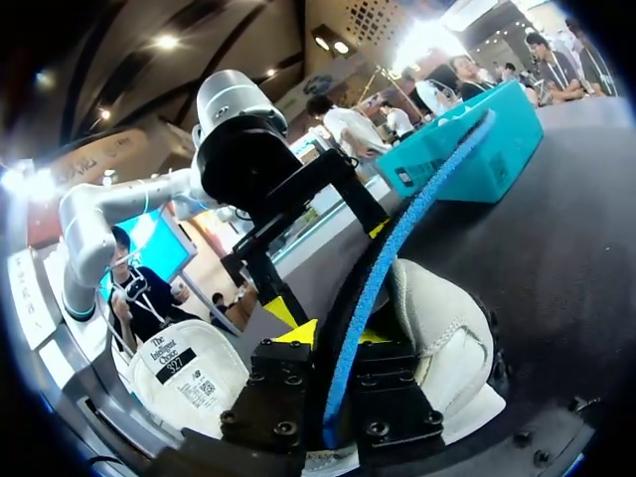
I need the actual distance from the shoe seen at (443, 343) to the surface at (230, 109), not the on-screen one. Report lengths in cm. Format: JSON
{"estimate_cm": 26.8}
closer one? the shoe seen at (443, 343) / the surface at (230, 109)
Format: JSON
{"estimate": "shoe seen at (443, 343)"}
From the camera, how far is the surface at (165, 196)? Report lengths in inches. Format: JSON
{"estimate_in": 17.3}
